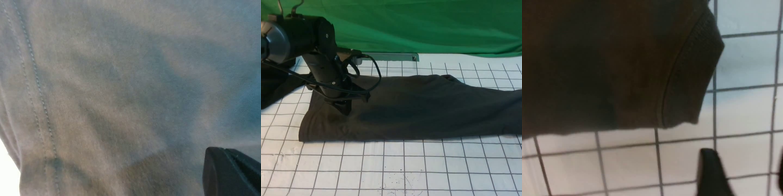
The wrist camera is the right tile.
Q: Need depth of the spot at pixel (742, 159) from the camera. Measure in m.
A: 0.201 m
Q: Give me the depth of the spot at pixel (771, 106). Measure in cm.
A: 18.8 cm
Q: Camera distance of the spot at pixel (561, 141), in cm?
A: 20.0 cm
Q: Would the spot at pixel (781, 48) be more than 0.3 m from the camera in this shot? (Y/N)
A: N
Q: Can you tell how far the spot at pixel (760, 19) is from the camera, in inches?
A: 6.8 in
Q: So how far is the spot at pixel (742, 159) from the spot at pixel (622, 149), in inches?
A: 3.9 in
